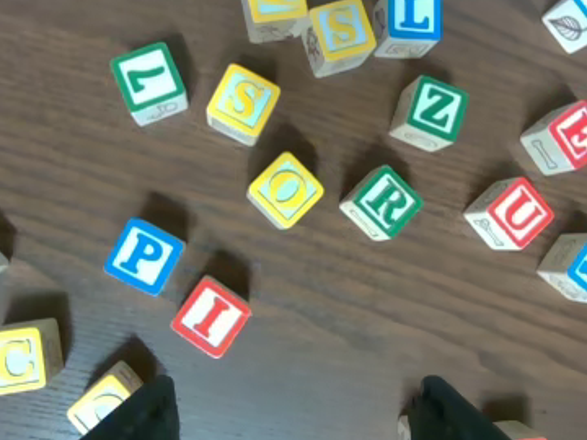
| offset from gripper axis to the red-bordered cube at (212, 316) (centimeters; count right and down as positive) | (-3.9, 8.8) |
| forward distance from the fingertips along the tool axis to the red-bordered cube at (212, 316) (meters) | 0.147 |
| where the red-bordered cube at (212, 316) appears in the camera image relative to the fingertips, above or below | above |
